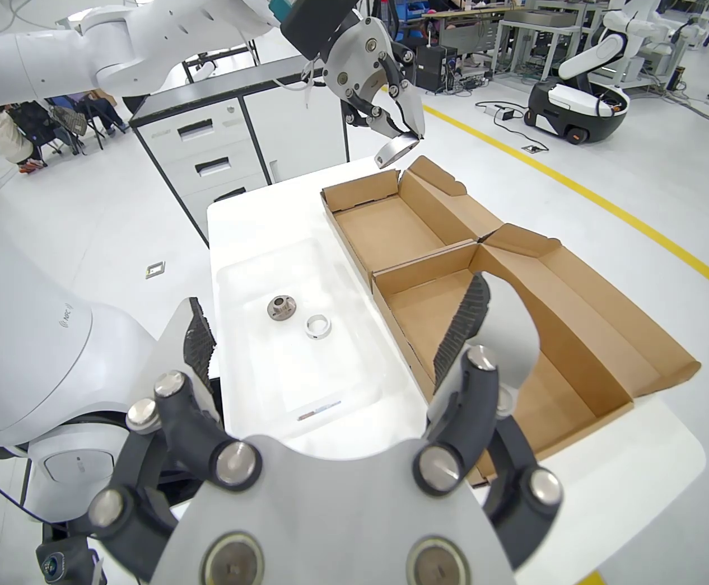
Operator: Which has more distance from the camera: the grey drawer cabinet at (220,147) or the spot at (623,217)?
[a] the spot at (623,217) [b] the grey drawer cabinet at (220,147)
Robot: a
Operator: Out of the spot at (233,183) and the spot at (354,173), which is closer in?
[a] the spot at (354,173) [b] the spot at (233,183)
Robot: a
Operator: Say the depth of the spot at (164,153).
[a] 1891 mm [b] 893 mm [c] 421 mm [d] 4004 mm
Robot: b
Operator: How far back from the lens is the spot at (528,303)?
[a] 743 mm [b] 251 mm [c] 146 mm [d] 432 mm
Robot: d
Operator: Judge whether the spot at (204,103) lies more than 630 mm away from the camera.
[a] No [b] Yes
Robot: b
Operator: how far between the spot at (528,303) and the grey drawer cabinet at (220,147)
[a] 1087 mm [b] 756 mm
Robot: a
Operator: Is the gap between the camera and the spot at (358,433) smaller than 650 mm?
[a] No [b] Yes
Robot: b
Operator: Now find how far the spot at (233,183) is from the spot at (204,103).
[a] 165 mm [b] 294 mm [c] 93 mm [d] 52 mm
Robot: b
